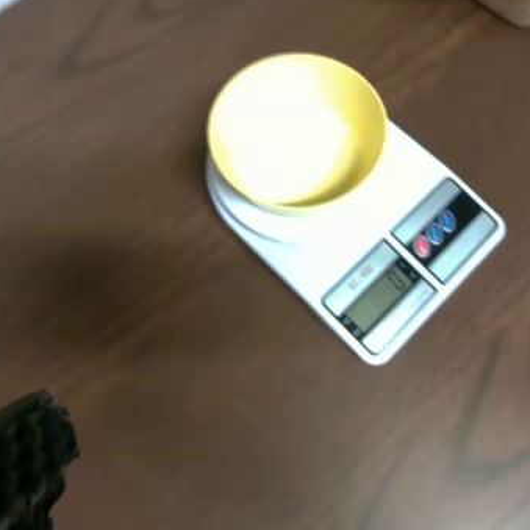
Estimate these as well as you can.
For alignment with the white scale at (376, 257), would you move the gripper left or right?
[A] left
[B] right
B
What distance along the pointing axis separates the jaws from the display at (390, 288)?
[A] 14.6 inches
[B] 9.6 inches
B
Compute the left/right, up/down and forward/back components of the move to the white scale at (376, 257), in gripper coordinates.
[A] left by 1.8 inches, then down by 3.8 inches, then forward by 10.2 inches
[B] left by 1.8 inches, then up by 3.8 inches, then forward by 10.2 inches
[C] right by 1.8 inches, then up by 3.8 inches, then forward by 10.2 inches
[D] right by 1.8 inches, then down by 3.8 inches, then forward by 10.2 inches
D
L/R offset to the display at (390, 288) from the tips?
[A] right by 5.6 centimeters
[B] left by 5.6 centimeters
A
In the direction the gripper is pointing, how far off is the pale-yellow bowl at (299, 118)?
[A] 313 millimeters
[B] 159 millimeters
A
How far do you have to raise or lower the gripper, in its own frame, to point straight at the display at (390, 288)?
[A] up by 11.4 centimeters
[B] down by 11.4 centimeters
B
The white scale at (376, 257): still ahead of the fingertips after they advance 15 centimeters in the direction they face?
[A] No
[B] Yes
B
